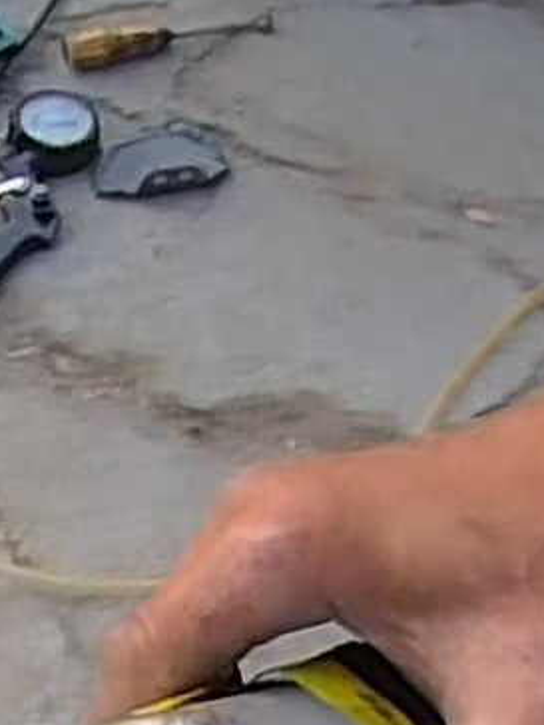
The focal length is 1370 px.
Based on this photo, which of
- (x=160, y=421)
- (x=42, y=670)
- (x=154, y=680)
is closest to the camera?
(x=154, y=680)

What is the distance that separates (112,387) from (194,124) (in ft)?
0.935

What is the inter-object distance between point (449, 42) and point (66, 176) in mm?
380

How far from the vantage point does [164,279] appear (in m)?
1.010

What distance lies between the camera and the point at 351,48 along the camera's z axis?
47.44 inches

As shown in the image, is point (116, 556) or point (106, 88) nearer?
point (116, 556)

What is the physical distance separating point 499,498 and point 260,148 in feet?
2.717

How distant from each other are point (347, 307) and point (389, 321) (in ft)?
0.104

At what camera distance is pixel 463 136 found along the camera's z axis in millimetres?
1123

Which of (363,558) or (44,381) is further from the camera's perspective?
(44,381)

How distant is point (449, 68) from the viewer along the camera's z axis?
1.188m

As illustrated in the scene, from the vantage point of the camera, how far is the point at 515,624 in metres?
0.302

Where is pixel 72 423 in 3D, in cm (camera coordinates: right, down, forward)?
(-13.2, 4.0, 91.6)

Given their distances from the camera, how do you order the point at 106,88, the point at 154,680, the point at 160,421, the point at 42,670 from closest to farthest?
the point at 154,680 < the point at 42,670 < the point at 160,421 < the point at 106,88

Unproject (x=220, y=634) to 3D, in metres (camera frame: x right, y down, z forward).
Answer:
(-0.011, 0.057, 0.299)

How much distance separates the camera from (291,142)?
3.674 feet

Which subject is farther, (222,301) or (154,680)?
(222,301)

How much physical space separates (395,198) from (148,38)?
0.285 metres

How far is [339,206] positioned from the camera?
106.6 cm

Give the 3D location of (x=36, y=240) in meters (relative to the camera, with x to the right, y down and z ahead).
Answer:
(-0.176, -0.091, 1.018)

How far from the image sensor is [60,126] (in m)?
1.080

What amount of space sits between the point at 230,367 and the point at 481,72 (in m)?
0.400

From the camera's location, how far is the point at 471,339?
0.982 meters
